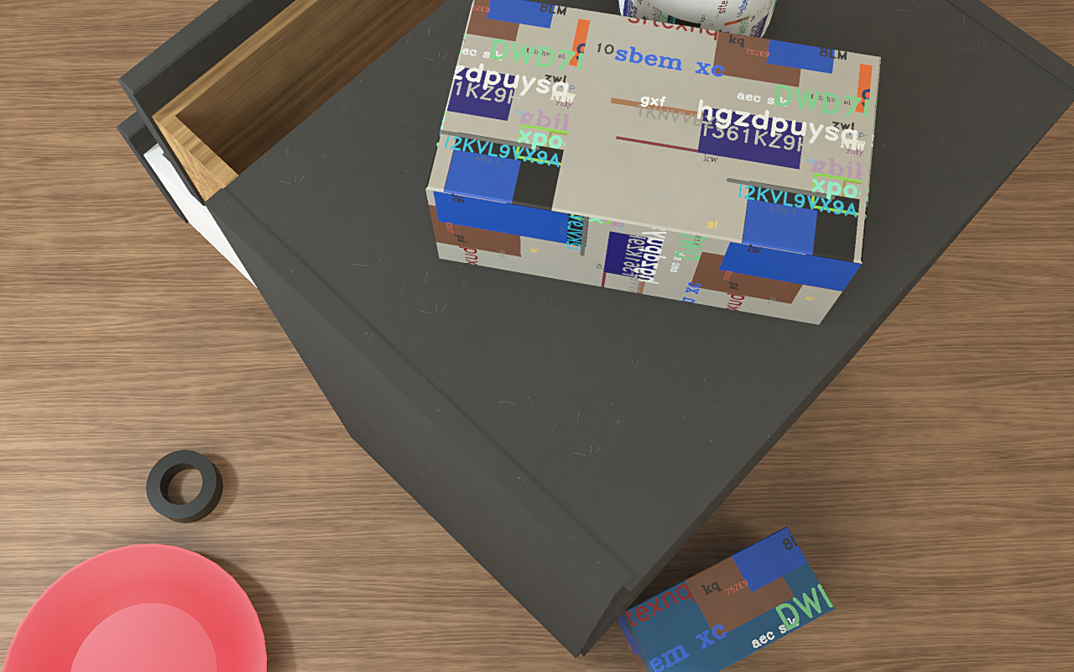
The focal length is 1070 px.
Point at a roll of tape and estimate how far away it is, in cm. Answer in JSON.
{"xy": [164, 477], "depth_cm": 81.5}
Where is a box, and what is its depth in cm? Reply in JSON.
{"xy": [655, 159], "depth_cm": 40.1}
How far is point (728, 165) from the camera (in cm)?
40.0
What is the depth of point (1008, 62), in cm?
49.2
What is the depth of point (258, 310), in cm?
87.7
